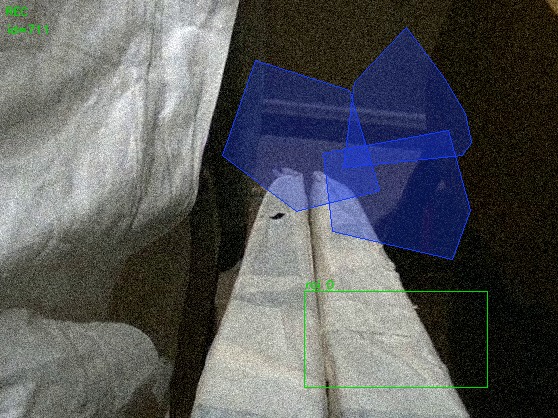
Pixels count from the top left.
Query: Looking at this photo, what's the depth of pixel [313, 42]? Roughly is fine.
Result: about 31 inches
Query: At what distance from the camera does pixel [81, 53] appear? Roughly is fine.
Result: about 8 inches
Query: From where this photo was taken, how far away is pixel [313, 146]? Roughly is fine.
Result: about 36 inches
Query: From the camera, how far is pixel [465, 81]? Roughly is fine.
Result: about 13 inches
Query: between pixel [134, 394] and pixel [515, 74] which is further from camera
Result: pixel [515, 74]
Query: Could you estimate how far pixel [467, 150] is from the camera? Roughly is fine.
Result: about 14 inches
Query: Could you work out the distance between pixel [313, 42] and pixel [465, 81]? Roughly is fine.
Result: about 19 inches
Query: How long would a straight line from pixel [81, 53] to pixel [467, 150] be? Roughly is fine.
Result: about 9 inches
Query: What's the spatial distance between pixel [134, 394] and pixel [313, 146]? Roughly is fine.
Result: about 28 inches
